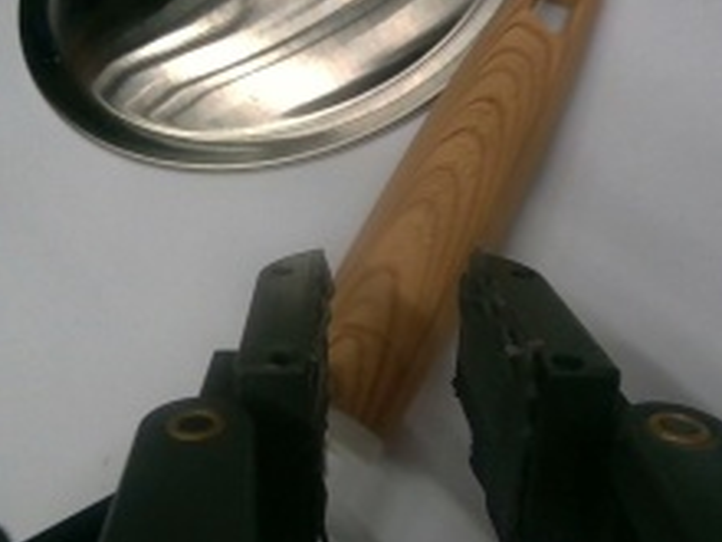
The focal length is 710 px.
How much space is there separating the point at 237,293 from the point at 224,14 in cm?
7.8

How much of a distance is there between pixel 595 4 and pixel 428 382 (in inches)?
3.58

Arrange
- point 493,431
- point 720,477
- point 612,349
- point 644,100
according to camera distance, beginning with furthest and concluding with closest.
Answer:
point 644,100 → point 612,349 → point 493,431 → point 720,477

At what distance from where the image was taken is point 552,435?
7.5 cm

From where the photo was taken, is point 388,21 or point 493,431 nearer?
point 493,431

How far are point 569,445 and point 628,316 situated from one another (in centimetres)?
6.9

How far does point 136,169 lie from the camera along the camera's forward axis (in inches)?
6.78

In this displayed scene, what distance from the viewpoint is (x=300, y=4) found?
18.1 cm

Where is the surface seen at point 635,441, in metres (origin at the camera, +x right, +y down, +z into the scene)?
(0.026, 0.017, 0.070)

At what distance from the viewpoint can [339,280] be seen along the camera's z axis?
12.6 cm

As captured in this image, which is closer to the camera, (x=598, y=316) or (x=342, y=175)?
(x=598, y=316)

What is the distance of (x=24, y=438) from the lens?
0.15 metres

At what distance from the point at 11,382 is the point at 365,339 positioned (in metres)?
0.09

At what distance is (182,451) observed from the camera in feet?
0.22

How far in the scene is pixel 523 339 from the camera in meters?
0.08

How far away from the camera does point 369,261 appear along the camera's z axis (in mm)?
124

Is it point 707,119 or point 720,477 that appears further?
point 707,119

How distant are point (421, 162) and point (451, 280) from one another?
24mm

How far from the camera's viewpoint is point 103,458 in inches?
5.67

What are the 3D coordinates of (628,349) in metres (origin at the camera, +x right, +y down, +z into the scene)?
(0.050, 0.015, 0.136)

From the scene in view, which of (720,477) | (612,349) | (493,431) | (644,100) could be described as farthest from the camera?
(644,100)

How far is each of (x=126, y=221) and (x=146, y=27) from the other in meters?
0.06

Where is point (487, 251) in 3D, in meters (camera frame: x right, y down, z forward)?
(0.023, -0.004, 0.134)
